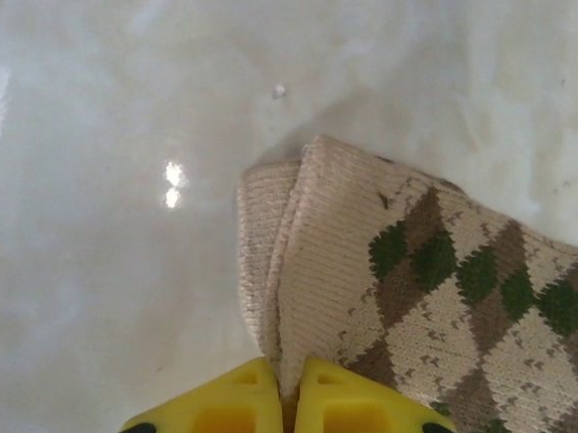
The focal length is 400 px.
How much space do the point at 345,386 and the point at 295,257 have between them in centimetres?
3.1

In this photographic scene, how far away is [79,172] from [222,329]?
0.160 ft

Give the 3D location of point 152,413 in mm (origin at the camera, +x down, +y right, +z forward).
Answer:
(33, -23, 64)

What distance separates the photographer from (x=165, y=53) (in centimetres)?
9.6

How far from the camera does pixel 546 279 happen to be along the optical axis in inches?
4.44

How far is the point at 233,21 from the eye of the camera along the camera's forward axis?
0.335 ft

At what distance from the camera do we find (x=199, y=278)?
0.094 metres

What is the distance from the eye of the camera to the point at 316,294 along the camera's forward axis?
9.5 centimetres

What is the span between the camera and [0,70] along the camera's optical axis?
83 mm

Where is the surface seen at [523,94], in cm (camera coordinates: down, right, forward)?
(-4.1, 7.8, 13.5)

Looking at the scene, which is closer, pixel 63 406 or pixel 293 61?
pixel 63 406

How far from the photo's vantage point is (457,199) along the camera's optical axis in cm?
11.1

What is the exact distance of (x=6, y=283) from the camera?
80 millimetres

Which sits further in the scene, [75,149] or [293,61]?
[293,61]

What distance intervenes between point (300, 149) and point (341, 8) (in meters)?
0.043

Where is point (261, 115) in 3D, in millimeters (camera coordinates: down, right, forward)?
(-26, -7, 103)

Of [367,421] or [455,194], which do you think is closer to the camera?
[367,421]

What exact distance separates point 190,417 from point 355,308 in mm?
49

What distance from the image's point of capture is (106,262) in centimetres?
8.7

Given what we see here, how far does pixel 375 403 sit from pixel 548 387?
0.213 feet

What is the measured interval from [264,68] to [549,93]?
0.337ft
